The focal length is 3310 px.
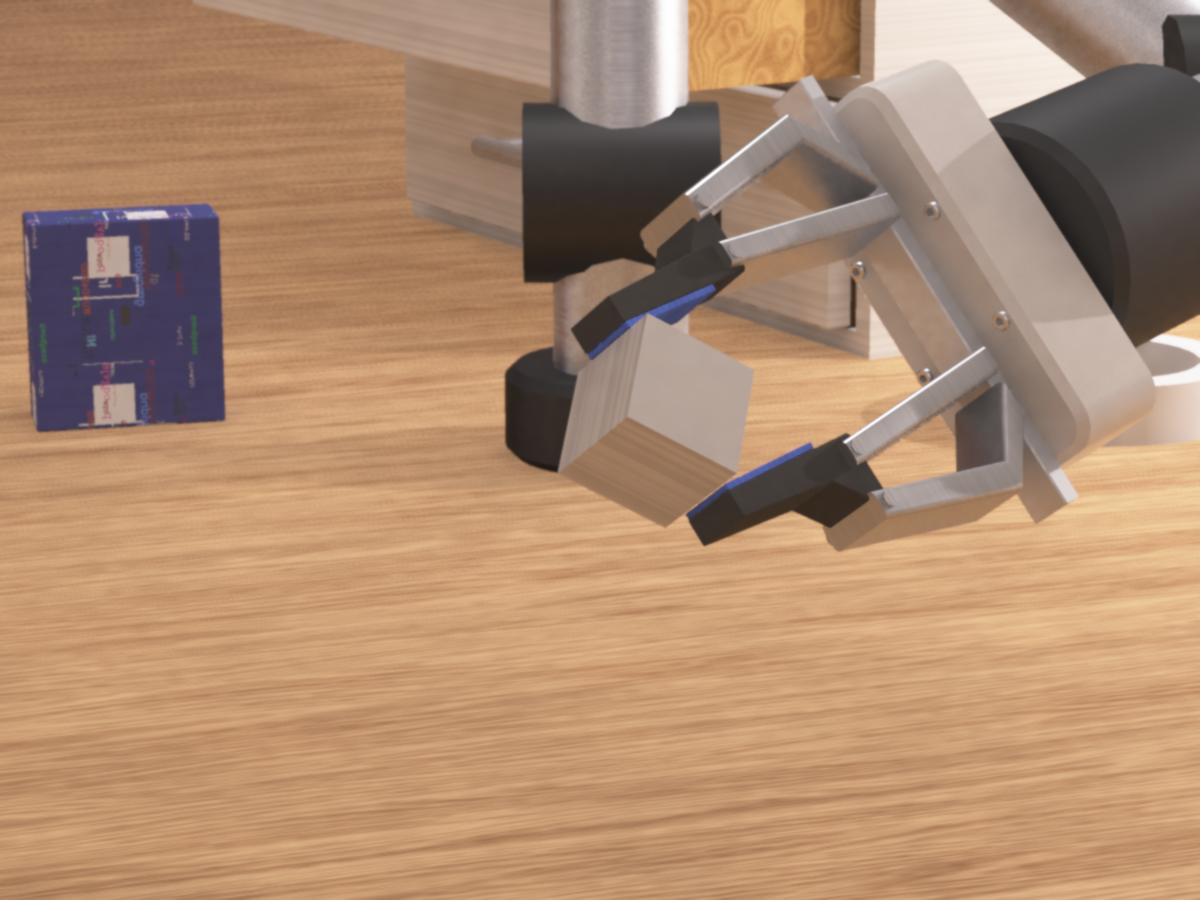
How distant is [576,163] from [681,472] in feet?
1.487

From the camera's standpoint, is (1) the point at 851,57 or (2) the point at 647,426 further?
(1) the point at 851,57

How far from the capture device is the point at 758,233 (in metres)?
0.833

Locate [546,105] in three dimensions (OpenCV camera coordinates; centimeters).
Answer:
(-2.0, -13.0, 125.2)

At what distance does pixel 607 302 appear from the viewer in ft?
2.625

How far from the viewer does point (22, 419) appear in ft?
4.398

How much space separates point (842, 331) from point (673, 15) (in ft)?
0.826

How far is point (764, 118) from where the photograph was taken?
4.807 feet

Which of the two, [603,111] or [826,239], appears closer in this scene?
[826,239]

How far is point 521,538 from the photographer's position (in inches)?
45.97

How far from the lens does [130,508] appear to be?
1.208 metres

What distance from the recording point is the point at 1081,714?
98.1 centimetres

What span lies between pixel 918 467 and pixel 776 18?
0.782 feet

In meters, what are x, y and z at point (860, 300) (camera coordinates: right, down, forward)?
(0.113, -0.065, 1.441)

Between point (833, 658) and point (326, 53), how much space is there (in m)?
1.463

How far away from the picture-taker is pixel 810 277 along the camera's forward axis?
1451 millimetres

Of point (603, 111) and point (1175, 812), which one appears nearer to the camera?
point (1175, 812)
